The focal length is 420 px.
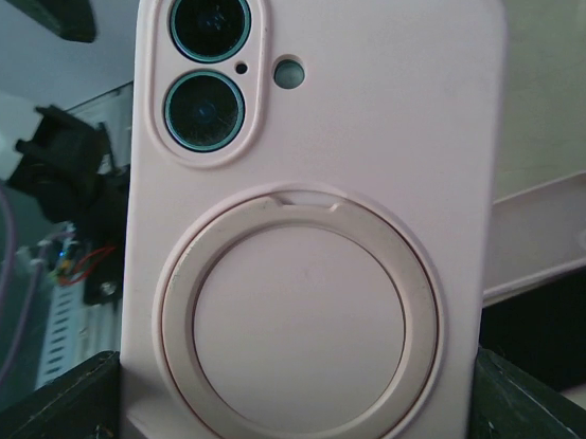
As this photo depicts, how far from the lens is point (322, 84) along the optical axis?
81 mm

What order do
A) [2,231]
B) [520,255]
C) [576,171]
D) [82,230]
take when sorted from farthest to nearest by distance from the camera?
[2,231], [82,230], [576,171], [520,255]

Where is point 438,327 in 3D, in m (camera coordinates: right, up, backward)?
(0.028, -0.021, -0.080)

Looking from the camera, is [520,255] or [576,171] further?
[576,171]

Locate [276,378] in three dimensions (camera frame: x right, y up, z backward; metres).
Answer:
(-0.003, -0.031, -0.081)

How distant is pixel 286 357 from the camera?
0.08 metres

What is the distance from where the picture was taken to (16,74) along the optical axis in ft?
2.13

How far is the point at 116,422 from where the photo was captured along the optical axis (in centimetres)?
8.7

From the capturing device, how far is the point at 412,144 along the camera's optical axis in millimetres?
79

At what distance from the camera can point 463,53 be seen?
7.9 cm

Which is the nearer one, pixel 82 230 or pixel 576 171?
pixel 576 171

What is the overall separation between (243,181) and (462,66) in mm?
47

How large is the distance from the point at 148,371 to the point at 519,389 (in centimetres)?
7.0

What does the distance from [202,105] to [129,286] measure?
40mm

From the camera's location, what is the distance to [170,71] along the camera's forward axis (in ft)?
0.27

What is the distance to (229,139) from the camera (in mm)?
82

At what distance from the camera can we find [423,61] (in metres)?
0.08

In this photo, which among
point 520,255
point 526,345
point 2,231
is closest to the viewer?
point 526,345

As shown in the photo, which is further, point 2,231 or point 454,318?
point 2,231

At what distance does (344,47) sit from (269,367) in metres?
0.06

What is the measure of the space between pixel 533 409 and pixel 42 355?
48.1 cm

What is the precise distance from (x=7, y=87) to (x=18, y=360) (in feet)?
1.51

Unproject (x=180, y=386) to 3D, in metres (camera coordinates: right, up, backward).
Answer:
(-0.023, -0.034, -0.082)
